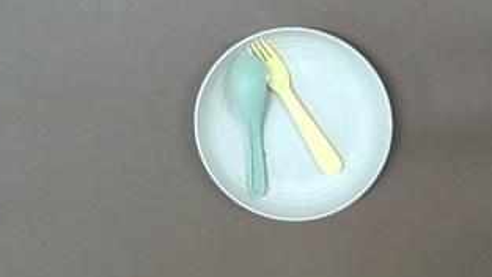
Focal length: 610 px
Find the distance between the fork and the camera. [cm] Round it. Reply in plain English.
The estimated depth of the fork from the camera is 62 centimeters.

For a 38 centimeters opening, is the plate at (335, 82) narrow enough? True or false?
True

